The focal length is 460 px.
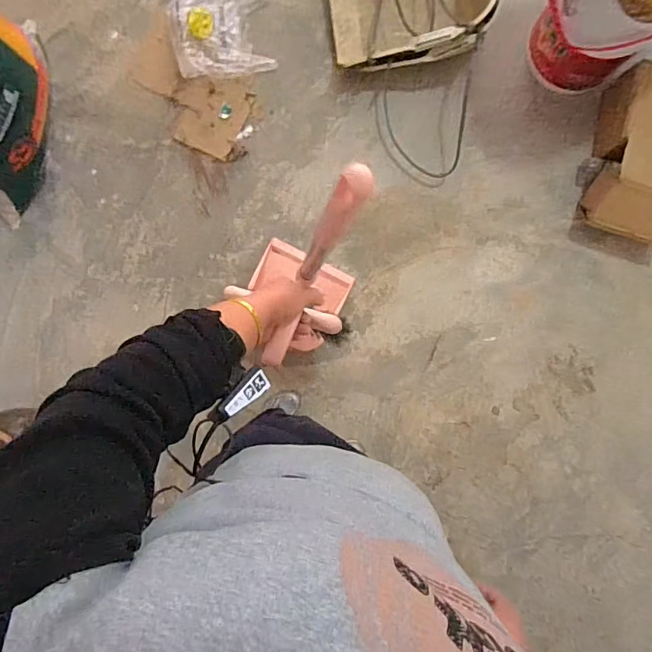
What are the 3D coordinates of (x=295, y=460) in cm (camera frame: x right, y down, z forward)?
(-3.4, 14.2, 46.9)

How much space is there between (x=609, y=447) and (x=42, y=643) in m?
1.463

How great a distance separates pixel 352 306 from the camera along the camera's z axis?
128.0 cm

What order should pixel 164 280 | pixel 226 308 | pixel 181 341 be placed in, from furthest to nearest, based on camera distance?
pixel 164 280, pixel 226 308, pixel 181 341

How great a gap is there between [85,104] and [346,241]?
0.780 metres

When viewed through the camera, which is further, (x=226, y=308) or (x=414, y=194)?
(x=414, y=194)

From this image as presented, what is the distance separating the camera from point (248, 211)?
4.134ft

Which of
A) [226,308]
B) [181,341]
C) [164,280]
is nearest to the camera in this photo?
[181,341]

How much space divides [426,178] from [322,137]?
0.303 m

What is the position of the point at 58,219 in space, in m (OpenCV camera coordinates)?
(-0.723, -0.282, 1.209)

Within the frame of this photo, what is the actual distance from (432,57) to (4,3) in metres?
1.103

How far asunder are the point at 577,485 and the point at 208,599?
139.8 centimetres

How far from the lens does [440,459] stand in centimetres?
127.6

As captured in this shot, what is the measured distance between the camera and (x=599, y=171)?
1272 mm

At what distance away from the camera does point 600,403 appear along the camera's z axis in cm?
130.2

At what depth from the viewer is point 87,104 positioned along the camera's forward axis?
1.218m

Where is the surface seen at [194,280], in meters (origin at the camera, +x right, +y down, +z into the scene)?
(-0.359, -0.120, 1.227)

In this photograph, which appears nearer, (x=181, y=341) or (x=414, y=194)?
(x=181, y=341)

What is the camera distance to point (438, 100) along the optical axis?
1.336 meters

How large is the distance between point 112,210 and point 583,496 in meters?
1.517

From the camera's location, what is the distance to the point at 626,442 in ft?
4.264

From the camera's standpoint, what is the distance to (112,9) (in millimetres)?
1245
